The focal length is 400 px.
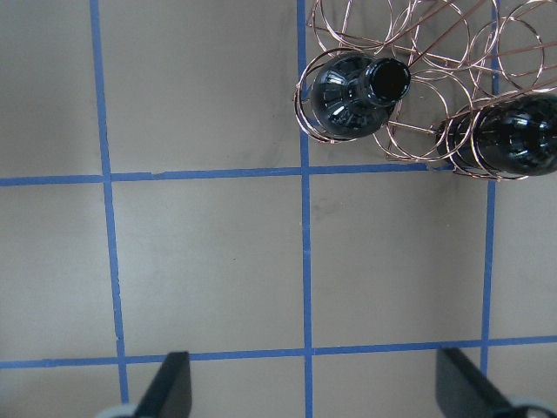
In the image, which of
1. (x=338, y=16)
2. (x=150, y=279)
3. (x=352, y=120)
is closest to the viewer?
(x=352, y=120)

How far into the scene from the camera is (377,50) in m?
0.45

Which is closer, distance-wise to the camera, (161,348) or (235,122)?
(235,122)

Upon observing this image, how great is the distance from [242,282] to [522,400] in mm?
421

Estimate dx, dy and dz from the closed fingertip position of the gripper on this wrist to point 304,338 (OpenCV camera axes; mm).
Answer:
(20, 113, 373)

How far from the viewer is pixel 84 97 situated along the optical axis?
483 millimetres

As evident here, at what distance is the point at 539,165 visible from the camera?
355mm

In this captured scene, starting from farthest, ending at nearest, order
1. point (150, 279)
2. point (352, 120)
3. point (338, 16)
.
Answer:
point (150, 279)
point (338, 16)
point (352, 120)

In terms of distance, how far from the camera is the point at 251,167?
50.0cm

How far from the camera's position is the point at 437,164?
0.51 metres

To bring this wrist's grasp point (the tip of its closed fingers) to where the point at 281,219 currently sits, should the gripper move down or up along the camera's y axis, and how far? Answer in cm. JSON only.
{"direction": "up", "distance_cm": 4.4}

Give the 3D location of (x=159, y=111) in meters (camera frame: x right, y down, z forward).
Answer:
(-0.145, -0.117, 0.488)

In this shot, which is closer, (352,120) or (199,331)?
(352,120)

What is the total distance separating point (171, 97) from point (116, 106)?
6.8cm

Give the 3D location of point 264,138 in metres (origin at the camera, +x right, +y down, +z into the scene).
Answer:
(-0.020, -0.087, 0.496)

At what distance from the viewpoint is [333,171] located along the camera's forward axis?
1.655ft

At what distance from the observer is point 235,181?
502 millimetres

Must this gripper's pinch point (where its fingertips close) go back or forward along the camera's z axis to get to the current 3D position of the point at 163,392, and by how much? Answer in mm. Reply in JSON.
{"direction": "back", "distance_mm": 43}

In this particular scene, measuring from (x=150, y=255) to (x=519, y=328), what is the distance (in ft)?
1.63

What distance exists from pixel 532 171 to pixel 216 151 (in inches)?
13.20

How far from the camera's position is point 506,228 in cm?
52.2

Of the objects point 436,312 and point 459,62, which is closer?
point 459,62

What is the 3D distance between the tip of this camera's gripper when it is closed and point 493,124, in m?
0.32

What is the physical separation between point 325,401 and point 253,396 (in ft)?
0.32

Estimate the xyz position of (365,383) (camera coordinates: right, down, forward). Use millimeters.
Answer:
(115, 235, 545)

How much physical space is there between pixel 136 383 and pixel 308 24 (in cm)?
50.5

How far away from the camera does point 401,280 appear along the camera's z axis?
0.53 m
